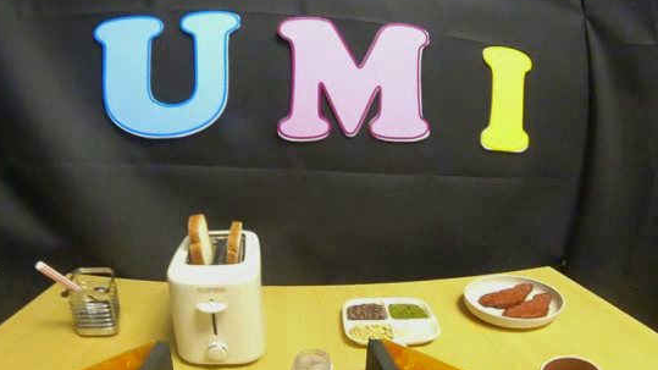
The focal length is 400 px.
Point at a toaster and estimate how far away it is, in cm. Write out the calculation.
Position in the image: (215, 291)
Endpoints: (169, 301), (260, 297)
Size in the image = sqrt((260 - 169)^2 + (301 - 297)^2) = 91 px
Physical size ≈ 11.6 cm
Depth = focal length * physical size / size in the image = 400 * 11.6 / 91 = 51.0 cm
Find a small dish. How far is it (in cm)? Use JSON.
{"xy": [497, 281], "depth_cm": 70.1}
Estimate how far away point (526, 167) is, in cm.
94.1
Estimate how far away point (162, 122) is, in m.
0.812
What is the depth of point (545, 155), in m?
0.947
